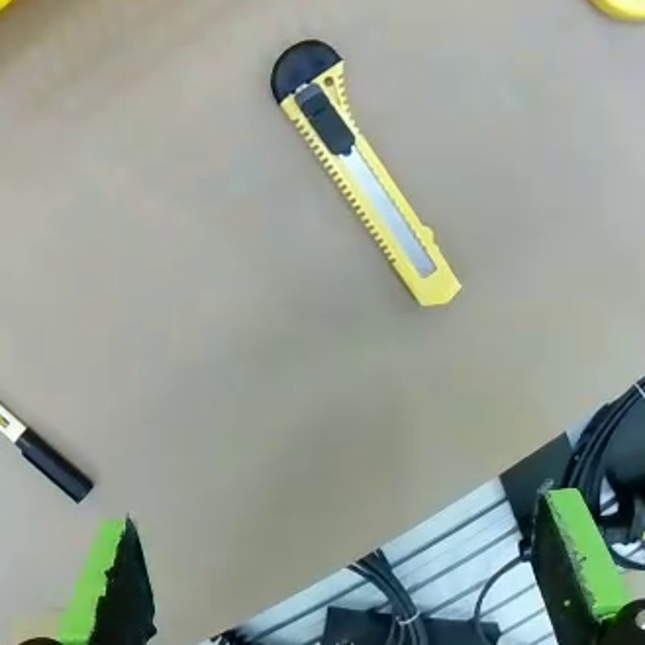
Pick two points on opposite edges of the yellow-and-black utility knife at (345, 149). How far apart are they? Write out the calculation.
Physical span ≈ 14.2 cm
Endpoints: (292, 48), (427, 305)
Apparent span = √((427 - 292)² + (305 - 48)²) = 290 px
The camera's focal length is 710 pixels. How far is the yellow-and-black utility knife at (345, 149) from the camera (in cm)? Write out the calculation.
Depth = focal length · physical span / apparent span = 710 · 14.2 / 290 = 34.8 cm
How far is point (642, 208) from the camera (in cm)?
34.0
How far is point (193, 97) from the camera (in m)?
0.340
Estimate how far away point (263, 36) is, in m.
0.332
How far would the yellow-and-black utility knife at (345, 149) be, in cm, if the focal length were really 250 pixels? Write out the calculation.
Depth = focal length · physical span / apparent span = 250 · 14.2 / 290 = 12.2 cm
